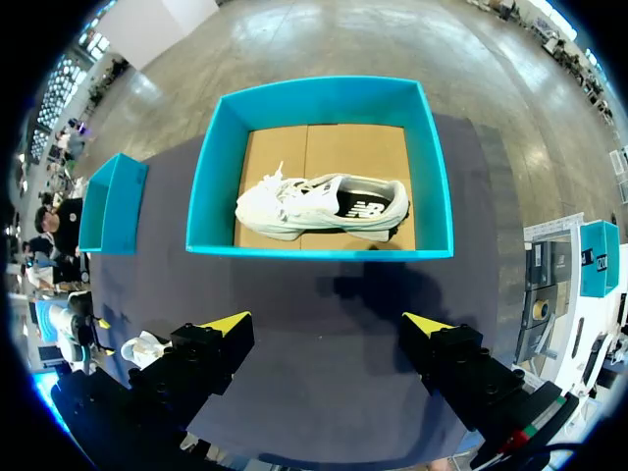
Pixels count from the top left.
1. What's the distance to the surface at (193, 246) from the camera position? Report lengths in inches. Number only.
10.1
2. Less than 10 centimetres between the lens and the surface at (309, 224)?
No.
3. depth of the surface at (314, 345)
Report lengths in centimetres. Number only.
35.9
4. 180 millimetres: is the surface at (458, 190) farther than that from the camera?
Yes.
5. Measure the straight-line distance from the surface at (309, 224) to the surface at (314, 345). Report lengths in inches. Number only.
9.2
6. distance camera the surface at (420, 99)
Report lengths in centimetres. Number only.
25.7
